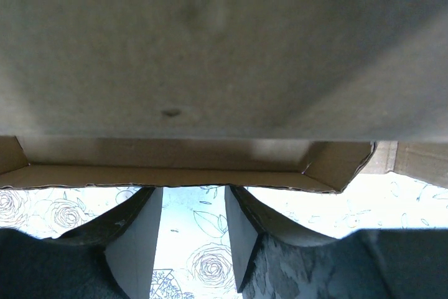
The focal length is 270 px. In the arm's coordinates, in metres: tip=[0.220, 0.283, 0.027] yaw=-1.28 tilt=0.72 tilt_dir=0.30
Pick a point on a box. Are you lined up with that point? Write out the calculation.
Box: at (18, 162)
Where the gripper would land, going straight down: (193, 183)
Offset right in the image ≈ -0.106 m
Offset up in the image ≈ 0.011 m
Image right, in the arm's axes = (cos(yaw), sin(yaw)) = (cos(-1.28), sin(-1.28)) = (0.287, -0.958)
Image up, in the arm's axes = (-sin(yaw), cos(yaw)) = (0.958, 0.287)
Move = offset right · image right + offset up · image up = -0.106 · (0.287, -0.958) + 0.011 · (0.958, 0.287) = (-0.020, 0.105) m
Target = tip + move = (0.220, 0.283) + (-0.020, 0.105) = (0.200, 0.388) m
Length of the move = √((-0.020)² + 0.105²) = 0.107 m
Lined up (within 0.02 m)? 0.107 ≥ 0.02, so no
